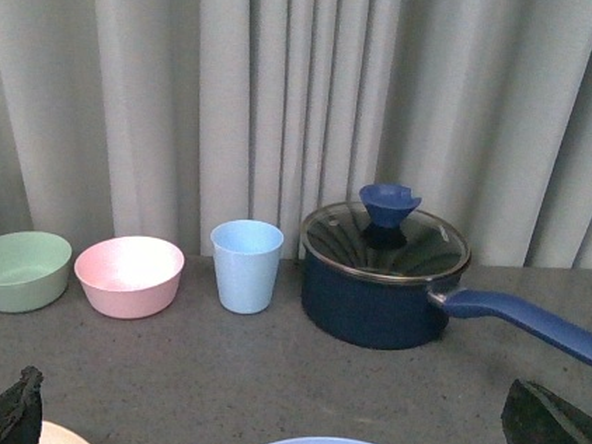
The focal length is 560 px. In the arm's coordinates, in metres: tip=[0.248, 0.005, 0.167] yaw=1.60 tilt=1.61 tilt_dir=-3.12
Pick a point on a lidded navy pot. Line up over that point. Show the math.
Lidded navy pot: at (383, 285)
Where the gripper would land: below the picture
Offset right in the picture ≈ 0.135 m
Offset up in the picture ≈ 0.370 m
Picture right, in the arm's axes = (cos(yaw), sin(yaw)) = (cos(1.60), sin(1.60)) = (-0.029, 1.000)
Picture up, in the arm's axes = (-sin(yaw), cos(yaw)) = (-1.000, -0.029)
Move = offset right × picture right + offset up × picture up = 0.135 × (-0.029, 1.000) + 0.370 × (-1.000, -0.029) = (-0.374, 0.124) m
Goal = tip + move = (0.248, 0.005) + (-0.374, 0.124) = (-0.126, 0.129) m
Distance to move = √((-0.374)² + 0.124²) = 0.394 m
Already lined up (within 0.02 m)? 0.394 ≥ 0.02, so no
